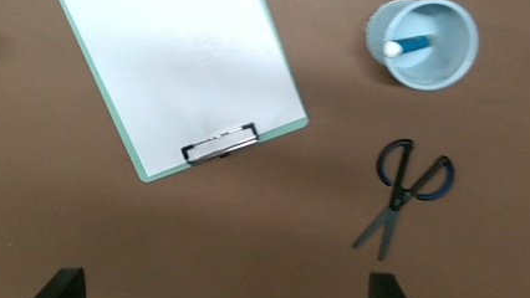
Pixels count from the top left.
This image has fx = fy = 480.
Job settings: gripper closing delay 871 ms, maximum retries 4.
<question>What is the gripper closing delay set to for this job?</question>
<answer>871 ms</answer>
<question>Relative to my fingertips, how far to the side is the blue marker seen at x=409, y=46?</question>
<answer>6.4 inches right</answer>
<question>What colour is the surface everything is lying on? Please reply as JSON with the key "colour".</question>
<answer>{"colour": "brown"}</answer>
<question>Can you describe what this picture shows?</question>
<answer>A clipboard with white paper, a pair of dark-handled scissors and a pale cup holding a blue and white marker-like object sit on a brown surface, with dark gripper tips at the bottom edge.</answer>
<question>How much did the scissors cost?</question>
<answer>I can't tell the price of the scissors from a photo.</answer>
